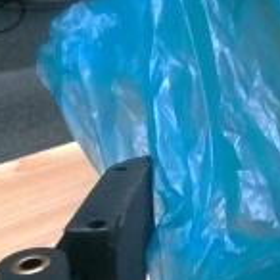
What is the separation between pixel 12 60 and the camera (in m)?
1.636

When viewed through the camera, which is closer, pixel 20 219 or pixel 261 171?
pixel 261 171

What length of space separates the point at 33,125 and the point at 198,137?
133.2 centimetres

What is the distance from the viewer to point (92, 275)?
70 millimetres

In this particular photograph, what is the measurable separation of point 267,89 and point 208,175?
0.082 ft

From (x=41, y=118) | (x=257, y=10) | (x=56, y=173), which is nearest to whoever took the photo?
(x=257, y=10)

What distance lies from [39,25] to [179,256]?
1851 mm

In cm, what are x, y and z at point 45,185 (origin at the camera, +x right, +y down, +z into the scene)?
(-8.8, 4.3, 41.3)

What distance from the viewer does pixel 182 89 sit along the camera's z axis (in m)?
0.106

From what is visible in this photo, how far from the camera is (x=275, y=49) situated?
0.309 feet

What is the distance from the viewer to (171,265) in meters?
0.097

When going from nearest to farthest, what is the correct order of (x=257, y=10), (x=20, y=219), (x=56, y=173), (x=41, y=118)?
(x=257, y=10) < (x=20, y=219) < (x=56, y=173) < (x=41, y=118)

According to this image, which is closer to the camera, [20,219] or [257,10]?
[257,10]

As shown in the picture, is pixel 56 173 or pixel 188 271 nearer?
pixel 188 271

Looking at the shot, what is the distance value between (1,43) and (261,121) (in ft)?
5.714

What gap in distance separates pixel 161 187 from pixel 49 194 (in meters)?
0.316

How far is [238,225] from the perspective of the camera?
9.5cm

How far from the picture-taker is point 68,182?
416 millimetres

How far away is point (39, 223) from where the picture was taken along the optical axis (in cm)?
38.2

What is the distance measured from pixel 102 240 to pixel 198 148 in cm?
4.1

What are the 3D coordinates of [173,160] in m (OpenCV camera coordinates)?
(0.009, 0.005, 0.105)

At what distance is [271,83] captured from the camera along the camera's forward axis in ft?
0.314

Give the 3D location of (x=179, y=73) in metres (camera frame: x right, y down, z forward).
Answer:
(0.010, -0.017, 0.107)
